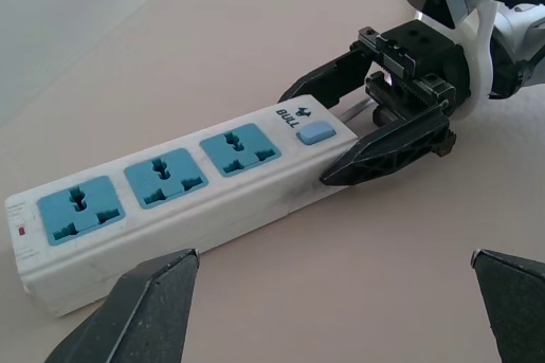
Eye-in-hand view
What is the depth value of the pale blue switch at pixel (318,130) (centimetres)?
about 22.9 centimetres
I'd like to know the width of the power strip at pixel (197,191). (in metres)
about 0.062 metres
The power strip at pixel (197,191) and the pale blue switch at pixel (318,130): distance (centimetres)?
about 7.4 centimetres
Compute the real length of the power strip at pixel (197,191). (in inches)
about 6.8 inches
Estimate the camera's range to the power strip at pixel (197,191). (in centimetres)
about 20.5 centimetres
